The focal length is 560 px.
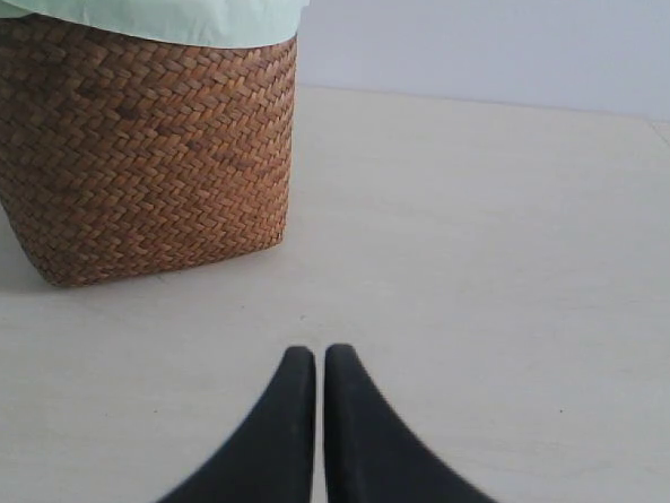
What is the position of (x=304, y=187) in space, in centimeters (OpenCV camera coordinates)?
(-2.6, -5.6, 47.9)

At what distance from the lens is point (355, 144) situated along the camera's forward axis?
1.817 ft

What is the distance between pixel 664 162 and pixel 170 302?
20.17 inches

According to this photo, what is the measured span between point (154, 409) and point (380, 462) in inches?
9.66

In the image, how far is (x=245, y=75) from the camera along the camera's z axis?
301 mm

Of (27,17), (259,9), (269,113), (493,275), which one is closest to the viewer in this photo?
(27,17)

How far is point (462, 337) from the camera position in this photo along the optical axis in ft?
1.175

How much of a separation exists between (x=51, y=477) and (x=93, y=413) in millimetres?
37

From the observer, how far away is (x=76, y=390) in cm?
29.5

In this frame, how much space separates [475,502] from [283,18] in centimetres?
28.4

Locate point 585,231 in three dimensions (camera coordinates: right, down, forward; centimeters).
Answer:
(20.6, -1.7, 46.5)

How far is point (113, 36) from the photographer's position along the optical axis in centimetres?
25.2

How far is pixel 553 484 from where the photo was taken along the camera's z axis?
0.951ft

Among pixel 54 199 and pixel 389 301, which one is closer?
pixel 54 199

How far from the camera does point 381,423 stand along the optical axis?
0.280 feet

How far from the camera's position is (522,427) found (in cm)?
31.2

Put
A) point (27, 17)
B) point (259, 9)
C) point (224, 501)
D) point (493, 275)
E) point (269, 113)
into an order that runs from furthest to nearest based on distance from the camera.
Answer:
point (493, 275), point (269, 113), point (259, 9), point (27, 17), point (224, 501)

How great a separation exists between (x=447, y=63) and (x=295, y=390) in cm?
60.8

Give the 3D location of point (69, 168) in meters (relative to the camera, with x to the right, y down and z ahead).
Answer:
(-0.137, -0.043, 0.287)

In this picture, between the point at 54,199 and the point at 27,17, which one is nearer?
the point at 27,17

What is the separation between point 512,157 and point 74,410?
449 millimetres

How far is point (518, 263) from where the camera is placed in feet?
1.382

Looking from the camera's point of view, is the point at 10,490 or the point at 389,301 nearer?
the point at 10,490
